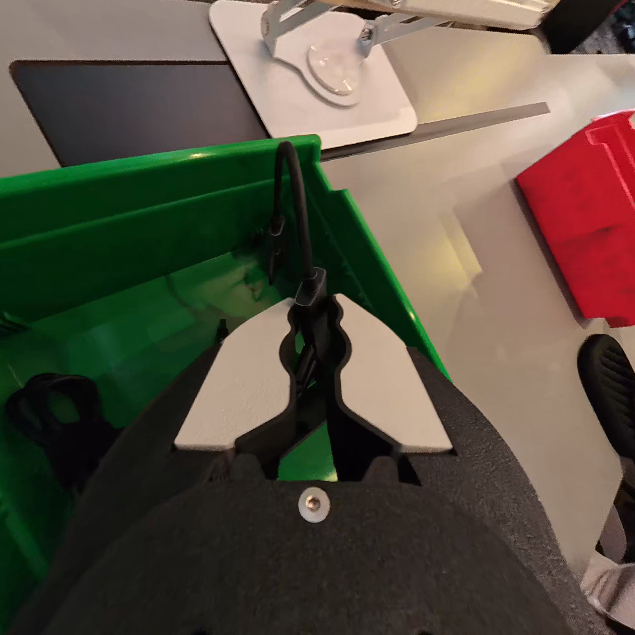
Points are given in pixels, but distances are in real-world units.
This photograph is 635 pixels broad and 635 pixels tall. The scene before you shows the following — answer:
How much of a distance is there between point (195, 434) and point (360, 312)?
0.245 ft

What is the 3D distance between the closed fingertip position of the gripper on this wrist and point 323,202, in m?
0.07

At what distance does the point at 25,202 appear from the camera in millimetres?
98

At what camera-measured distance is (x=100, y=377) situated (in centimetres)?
17.0

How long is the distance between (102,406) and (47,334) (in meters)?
0.06

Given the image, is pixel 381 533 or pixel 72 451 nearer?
pixel 381 533

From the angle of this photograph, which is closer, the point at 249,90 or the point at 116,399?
the point at 116,399

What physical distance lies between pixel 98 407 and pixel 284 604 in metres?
0.18

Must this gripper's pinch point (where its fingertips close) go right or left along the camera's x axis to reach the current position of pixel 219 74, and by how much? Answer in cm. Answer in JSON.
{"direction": "left", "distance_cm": 9.1}

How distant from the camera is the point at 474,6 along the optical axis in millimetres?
189

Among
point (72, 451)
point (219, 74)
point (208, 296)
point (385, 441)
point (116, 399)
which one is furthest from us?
point (219, 74)

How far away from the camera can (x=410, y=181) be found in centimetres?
33.4

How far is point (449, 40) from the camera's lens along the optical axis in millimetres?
438

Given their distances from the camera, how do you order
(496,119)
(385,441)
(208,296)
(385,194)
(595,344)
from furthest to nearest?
(496,119), (595,344), (385,194), (208,296), (385,441)

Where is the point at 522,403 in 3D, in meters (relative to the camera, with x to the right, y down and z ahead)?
(0.263, 0.110, 0.341)

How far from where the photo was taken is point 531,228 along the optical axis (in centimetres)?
43.3

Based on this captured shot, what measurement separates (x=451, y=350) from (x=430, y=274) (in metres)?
0.09

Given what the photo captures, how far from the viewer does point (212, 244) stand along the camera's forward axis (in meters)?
0.19

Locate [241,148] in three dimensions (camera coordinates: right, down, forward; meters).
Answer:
(-0.037, -0.083, 0.132)

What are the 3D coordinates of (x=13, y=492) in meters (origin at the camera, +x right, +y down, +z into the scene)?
(-0.134, 0.077, 0.118)

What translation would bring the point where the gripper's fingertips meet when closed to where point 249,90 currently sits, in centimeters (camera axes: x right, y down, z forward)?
(-6.4, -20.9, 11.2)

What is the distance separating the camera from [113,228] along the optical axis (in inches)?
5.15

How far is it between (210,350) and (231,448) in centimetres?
3.8

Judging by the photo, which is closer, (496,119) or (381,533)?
(381,533)

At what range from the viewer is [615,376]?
1.362ft

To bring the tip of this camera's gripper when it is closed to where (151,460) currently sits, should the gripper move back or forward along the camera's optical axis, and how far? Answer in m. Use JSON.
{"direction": "back", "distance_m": 0.085}

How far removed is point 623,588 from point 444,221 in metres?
0.57
